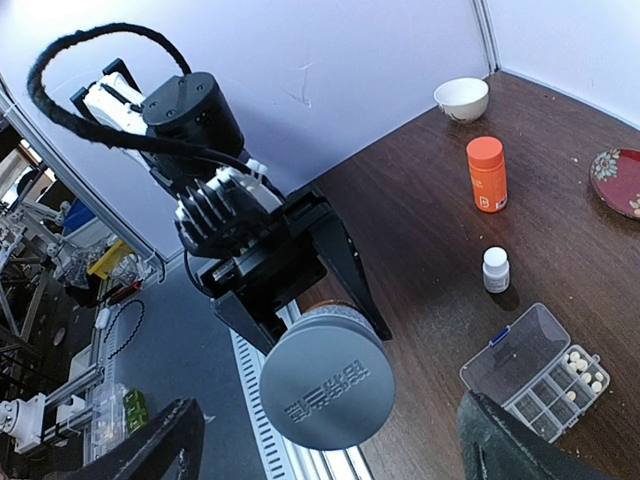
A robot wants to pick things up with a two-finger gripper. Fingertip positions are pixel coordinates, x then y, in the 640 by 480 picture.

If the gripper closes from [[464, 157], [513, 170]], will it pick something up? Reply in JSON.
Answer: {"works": true}

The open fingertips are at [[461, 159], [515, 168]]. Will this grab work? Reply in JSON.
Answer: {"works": true}

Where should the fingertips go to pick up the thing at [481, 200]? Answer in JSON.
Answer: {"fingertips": [[463, 167], [511, 162]]}

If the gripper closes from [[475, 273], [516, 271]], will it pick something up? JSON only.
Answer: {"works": true}

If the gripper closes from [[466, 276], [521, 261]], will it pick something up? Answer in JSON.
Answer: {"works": true}

